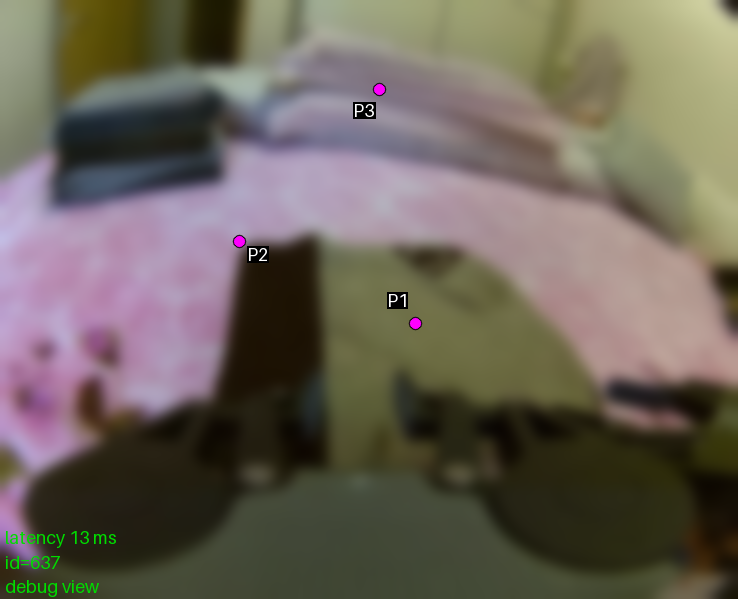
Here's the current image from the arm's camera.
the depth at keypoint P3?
Somewhere near 62.8 cm.
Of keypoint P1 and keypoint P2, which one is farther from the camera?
Keypoint P2 lies farther out.
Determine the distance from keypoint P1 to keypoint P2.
The distance is about 25.6 cm.
